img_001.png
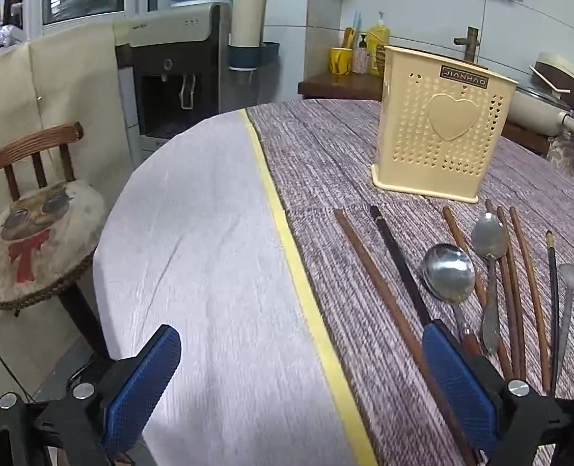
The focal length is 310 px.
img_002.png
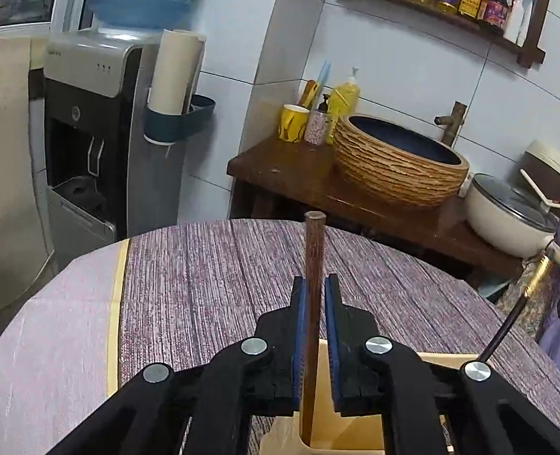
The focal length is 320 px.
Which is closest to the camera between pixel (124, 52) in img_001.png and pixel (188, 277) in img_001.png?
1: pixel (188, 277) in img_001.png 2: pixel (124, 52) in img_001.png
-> 1
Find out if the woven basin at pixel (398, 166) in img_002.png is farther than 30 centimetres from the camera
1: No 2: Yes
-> 2
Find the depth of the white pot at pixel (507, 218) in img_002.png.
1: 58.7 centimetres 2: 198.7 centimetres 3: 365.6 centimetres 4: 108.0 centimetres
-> 1
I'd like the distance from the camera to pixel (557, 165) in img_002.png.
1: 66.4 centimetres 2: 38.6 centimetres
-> 1
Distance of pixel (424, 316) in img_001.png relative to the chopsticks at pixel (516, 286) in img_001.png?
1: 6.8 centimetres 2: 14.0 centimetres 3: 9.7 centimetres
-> 3
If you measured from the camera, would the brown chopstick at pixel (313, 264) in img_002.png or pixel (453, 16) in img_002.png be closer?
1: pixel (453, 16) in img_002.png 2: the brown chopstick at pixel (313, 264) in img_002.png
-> 2
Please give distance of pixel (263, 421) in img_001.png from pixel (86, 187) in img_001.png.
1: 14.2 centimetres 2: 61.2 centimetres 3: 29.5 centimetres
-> 2
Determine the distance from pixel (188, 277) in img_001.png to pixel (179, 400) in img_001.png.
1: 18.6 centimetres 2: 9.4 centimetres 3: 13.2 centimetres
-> 2
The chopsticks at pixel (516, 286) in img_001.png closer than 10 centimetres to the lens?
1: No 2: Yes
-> 1
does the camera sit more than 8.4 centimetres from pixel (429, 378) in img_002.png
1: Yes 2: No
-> 2
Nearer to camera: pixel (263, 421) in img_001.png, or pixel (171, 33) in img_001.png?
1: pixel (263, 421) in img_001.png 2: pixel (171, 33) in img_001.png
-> 1
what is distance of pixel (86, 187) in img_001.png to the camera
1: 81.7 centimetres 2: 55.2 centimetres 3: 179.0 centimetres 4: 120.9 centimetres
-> 2
